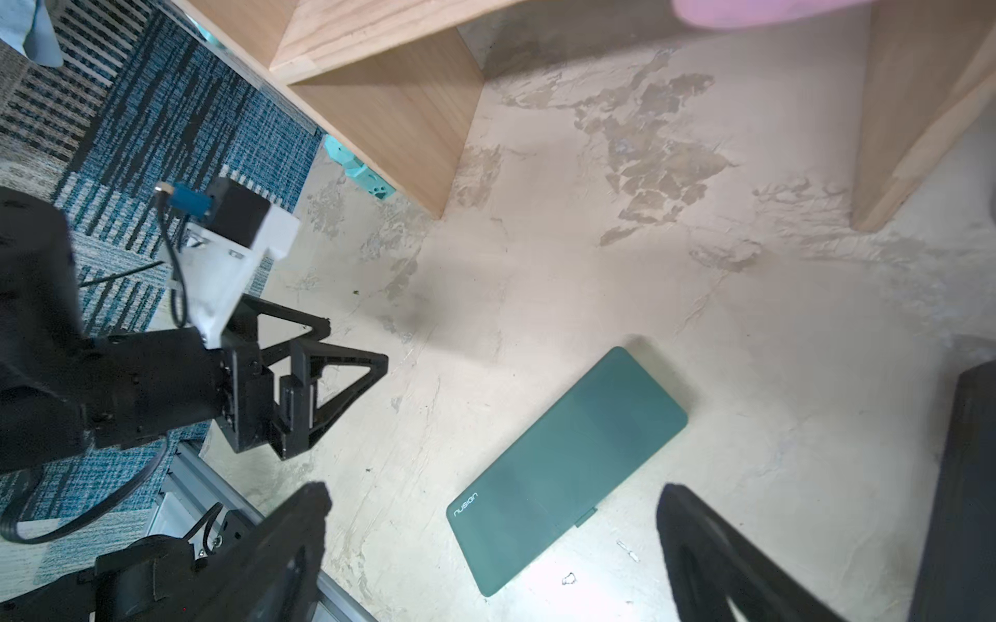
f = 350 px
the dark green case depth value (inches) = 10.2
the dark green case end-to-end length (inches) = 7.8
